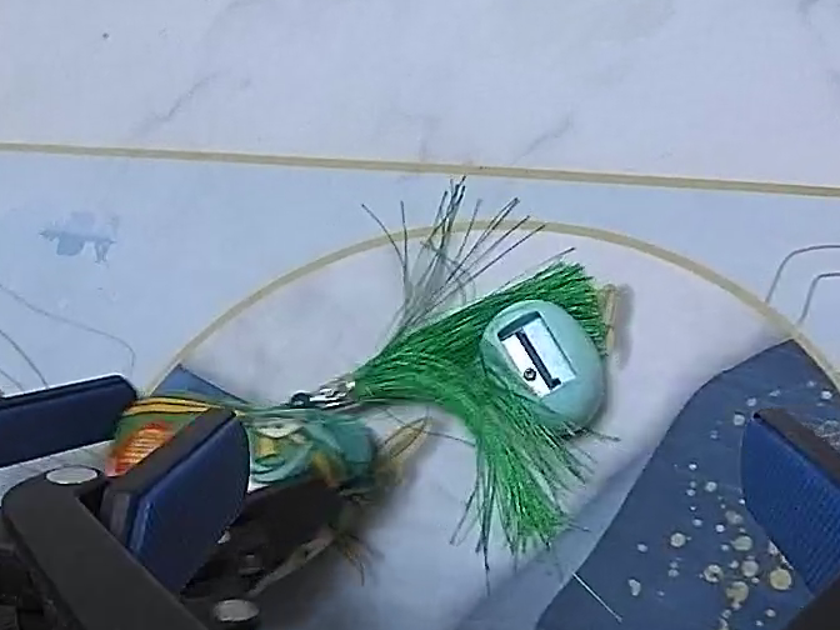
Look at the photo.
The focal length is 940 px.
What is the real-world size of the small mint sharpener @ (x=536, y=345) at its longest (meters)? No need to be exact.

I'd put the small mint sharpener @ (x=536, y=345) at 0.04 meters.

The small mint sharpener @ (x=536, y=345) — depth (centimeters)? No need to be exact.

I'd estimate 26 centimeters.

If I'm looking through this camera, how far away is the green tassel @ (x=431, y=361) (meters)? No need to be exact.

I'd say 0.27 meters.

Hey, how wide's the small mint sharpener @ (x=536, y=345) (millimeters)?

That'd be about 24 millimeters.

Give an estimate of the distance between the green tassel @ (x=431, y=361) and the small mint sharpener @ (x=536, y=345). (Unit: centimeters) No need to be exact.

They're about 4 centimeters apart.

